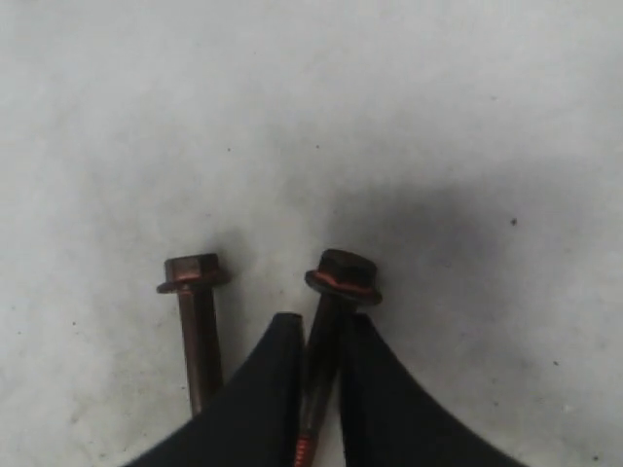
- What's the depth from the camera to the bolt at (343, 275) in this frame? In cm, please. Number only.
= 11.3
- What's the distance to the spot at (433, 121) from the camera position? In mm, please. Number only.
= 125
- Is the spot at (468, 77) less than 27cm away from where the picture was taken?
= yes
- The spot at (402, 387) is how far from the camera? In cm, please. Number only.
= 8.3
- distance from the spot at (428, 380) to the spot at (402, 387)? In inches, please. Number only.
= 1.7
